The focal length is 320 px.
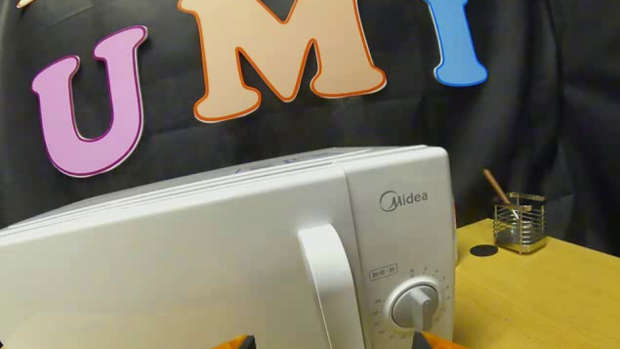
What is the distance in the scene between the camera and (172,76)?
488 mm

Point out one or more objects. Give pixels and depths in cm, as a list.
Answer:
- round dial (414, 304): 17.2 cm
- wooden bench (582, 315): 22.2 cm
- upright white handle (328, 306): 15.6 cm
- microwave oven (211, 286): 16.1 cm

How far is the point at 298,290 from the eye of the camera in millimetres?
169

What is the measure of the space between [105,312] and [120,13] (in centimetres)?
61.8

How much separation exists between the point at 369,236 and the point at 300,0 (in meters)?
0.532

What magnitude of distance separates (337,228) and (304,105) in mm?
400

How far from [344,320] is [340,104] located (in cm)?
44.6

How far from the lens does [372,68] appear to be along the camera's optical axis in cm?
53.5

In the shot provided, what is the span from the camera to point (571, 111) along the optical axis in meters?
0.607

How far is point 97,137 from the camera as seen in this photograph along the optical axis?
47.7 cm

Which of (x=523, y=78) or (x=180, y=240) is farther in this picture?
(x=523, y=78)

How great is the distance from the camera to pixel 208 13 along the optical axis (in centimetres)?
48.0

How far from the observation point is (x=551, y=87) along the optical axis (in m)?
0.609

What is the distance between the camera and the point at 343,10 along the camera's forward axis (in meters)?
0.514

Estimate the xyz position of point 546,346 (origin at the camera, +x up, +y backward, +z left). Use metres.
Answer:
(-0.192, -0.201, -0.240)

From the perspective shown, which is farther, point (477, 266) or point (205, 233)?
point (477, 266)

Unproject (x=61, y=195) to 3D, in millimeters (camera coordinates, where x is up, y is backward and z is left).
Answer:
(-29, -473, 494)

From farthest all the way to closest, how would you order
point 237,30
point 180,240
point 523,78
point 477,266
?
point 523,78 > point 237,30 > point 477,266 > point 180,240
